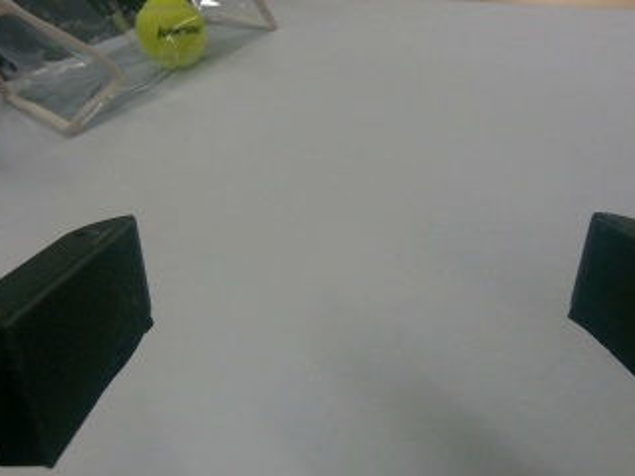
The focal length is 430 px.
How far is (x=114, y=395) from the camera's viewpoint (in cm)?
17.4

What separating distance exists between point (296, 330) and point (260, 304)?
2.3 cm

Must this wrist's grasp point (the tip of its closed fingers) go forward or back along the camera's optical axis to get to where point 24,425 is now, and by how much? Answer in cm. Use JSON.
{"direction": "back", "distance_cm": 5.4}

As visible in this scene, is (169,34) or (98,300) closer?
(98,300)

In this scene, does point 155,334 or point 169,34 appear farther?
point 169,34

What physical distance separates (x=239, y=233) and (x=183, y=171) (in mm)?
89

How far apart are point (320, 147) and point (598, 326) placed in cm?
21.2

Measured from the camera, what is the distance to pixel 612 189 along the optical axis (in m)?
0.190

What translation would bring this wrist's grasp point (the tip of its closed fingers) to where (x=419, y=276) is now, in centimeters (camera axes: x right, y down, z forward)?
(3.1, 1.0, 6.9)

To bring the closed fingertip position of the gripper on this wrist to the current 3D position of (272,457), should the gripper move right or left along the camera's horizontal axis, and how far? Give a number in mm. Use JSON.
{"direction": "left", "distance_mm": 26}

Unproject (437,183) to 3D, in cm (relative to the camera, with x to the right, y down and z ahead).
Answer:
(6.2, -2.8, 22.1)

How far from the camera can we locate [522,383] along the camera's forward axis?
13.8 centimetres

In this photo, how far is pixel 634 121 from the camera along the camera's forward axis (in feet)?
0.726

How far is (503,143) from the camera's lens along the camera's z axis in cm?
23.4

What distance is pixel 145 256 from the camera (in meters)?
0.236

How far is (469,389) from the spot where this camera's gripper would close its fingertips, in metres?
0.065

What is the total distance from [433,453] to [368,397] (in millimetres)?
27

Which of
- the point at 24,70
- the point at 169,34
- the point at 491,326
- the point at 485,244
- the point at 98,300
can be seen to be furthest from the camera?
the point at 24,70

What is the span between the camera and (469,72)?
0.303 meters

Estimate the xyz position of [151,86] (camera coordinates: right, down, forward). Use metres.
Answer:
(-0.164, -0.151, 0.431)

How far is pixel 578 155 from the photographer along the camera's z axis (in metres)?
0.212

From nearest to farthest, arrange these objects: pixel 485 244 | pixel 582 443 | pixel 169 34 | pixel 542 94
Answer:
pixel 582 443
pixel 485 244
pixel 542 94
pixel 169 34

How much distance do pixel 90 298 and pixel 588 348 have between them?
0.148m

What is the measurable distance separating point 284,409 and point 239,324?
1.83 inches

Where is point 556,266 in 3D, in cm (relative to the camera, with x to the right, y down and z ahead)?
(9.5, 1.1, 16.8)

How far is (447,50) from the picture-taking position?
0.339 m

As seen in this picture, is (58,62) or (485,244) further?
(58,62)
